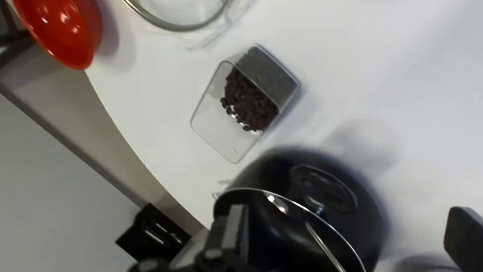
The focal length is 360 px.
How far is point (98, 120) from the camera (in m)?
1.613
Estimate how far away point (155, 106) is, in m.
0.628
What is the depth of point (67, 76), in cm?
164.7
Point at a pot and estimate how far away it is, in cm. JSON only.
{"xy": [310, 254], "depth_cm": 63.8}
